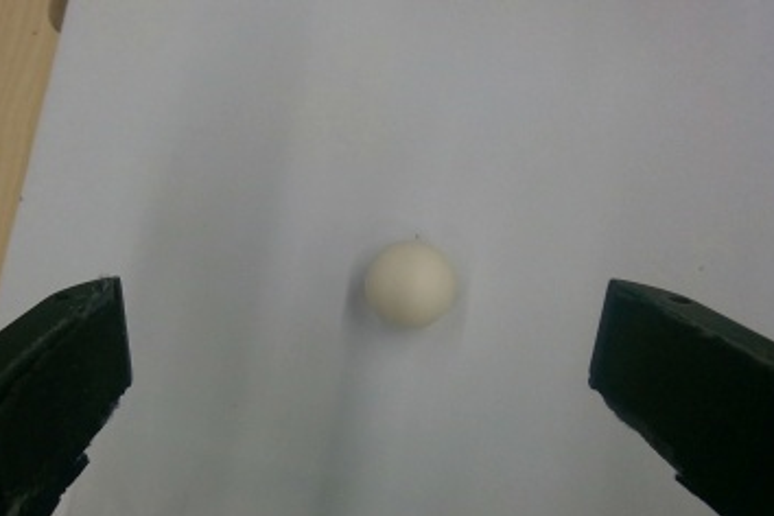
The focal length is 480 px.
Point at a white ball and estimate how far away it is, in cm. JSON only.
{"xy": [412, 285], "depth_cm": 20.2}
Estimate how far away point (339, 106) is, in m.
0.261
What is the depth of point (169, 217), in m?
0.274
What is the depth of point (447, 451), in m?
0.225
